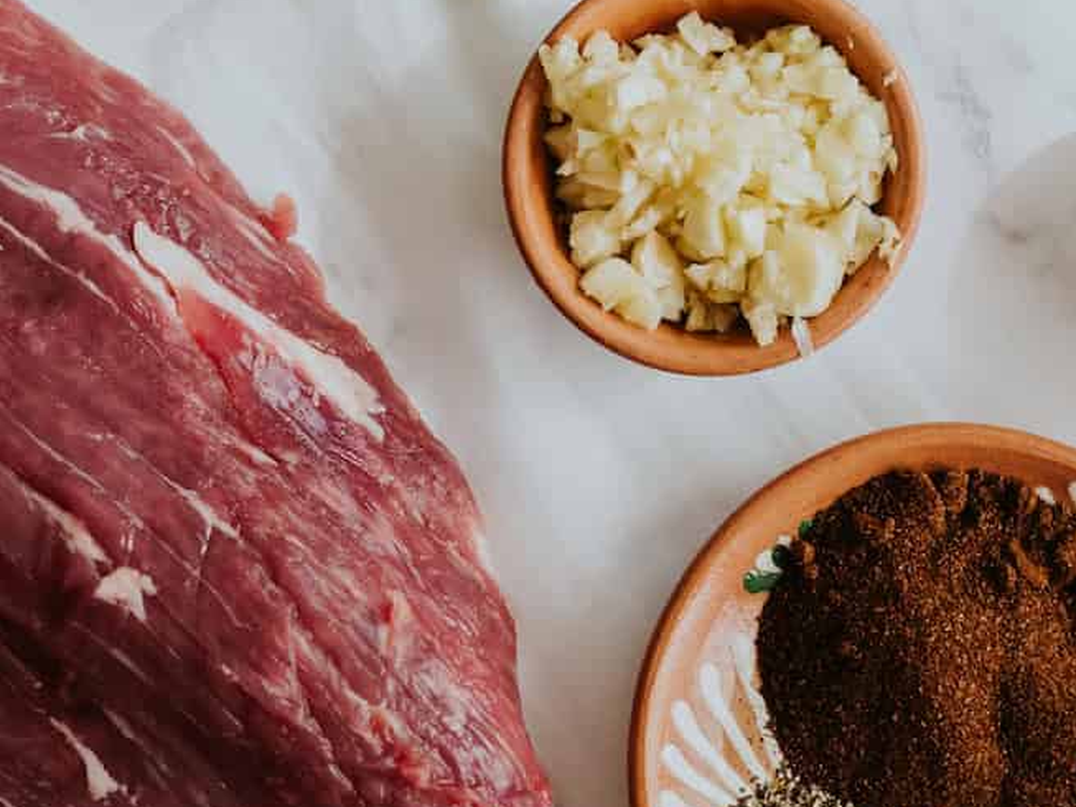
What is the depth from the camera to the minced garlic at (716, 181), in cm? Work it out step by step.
Opposite edges: (549, 165), (895, 165)
True size across the line of sight ≈ 6.0 cm
Size in pixels = 895 - 549 = 346 px
Focal length ≈ 4160 px
Distance from the camera = focal length × true size / size in pixels = 4160 × 6.0 / 346 = 72.1 cm
